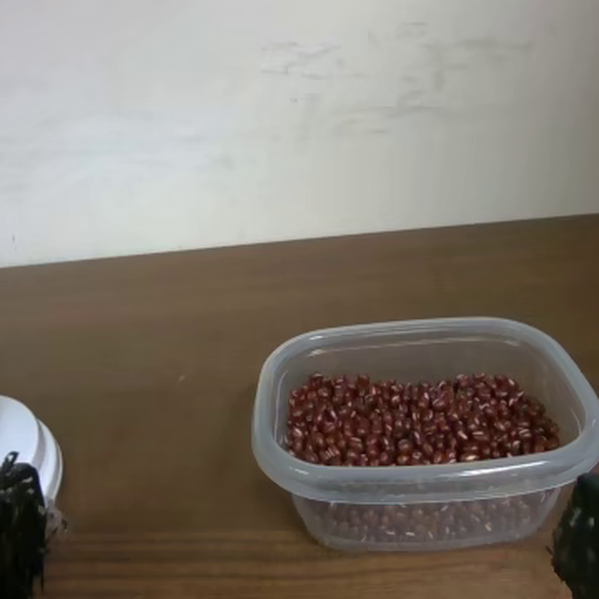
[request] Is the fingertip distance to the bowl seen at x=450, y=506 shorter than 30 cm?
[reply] Yes
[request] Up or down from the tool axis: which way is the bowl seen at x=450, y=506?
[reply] Down
